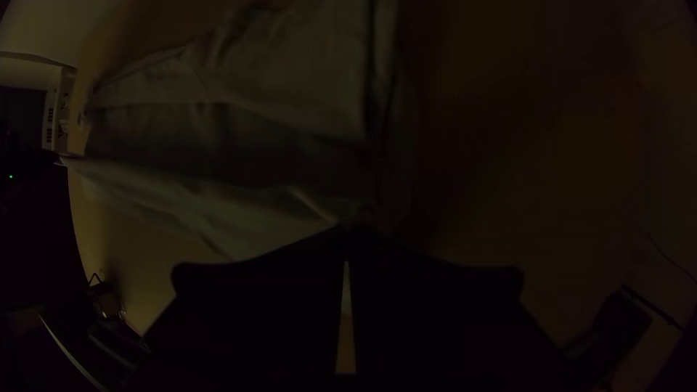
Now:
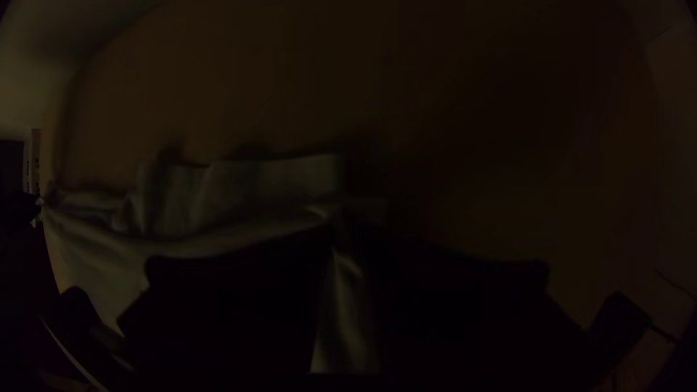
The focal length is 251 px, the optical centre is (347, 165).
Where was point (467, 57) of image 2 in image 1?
out of view
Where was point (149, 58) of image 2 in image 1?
out of view
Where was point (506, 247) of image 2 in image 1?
[486, 46]
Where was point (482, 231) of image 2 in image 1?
[466, 32]
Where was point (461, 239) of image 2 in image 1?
[453, 33]
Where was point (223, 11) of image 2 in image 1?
out of view
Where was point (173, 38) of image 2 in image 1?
out of view
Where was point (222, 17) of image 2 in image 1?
out of view
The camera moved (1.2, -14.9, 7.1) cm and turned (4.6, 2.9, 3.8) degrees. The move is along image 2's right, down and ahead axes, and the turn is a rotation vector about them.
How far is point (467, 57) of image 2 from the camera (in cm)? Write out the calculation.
Match in image 1: out of view, so can't triangulate
Depth ≈ 12.9 cm
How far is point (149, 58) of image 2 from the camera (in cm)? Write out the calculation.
Match in image 1: out of view, so can't triangulate
Depth ≈ 16.5 cm
